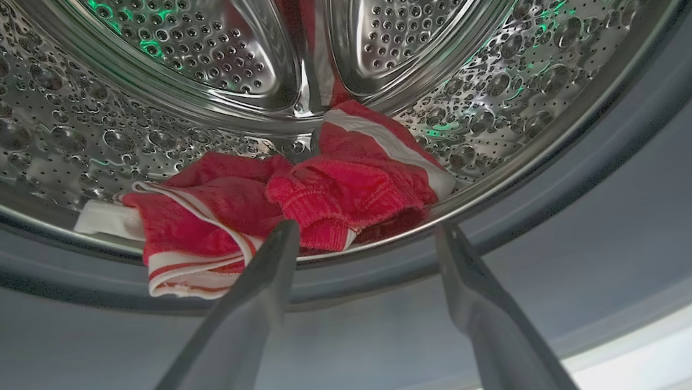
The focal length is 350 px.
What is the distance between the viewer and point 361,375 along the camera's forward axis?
0.143m

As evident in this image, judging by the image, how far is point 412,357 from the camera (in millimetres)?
144

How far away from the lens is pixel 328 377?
5.73 inches

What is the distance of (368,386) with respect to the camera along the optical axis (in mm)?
140

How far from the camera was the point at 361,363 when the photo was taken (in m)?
0.147

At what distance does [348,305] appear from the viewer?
0.168 meters

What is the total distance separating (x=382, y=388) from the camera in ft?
0.455
